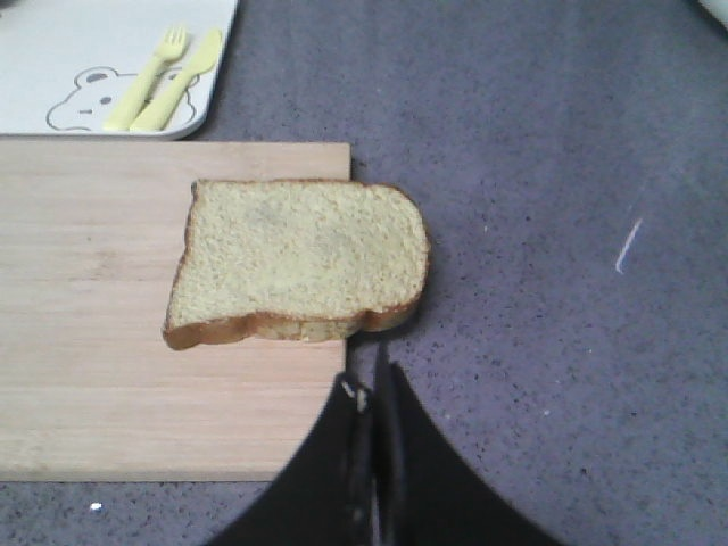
Prompt: Give me the range from the camera to the spot at pixel (485,26). Roughly is fine. Write numbers in words.
Response: five hundred sixty-four millimetres

Prompt: Range to the spot at pixel (630,138)? Roughly is fine. Write numbers in words.
Response: four hundred forty-six millimetres

Prompt: Work out how far the spot at pixel (451,406) is from the camera's viewpoint. Roughly is fine. Write numbers in words.
Response: two hundred ninety-five millimetres

Prompt: Would you say the spot at pixel (152,214) is behind the spot at pixel (482,395), depth-wise, from the camera's view?
Response: yes

Prompt: How distant is the spot at pixel (152,214) from the spot at pixel (485,26)? Roughly is fine. Write numbers in words.
Response: three hundred eighty-six millimetres

Prompt: What's the depth to the spot at pixel (515,71)? Roughly is fine. Write numbers in words.
Response: five hundred ten millimetres

Prompt: Please report the distance between the lens and the spot at pixel (124,354). Roughly is fine. Write numbers in words.
Response: two hundred ninety-five millimetres

Prompt: I want to know how far the spot at pixel (482,395) is from the spot at pixel (451,406). Roughly is fine. Write numbers in words.
Response: nineteen millimetres

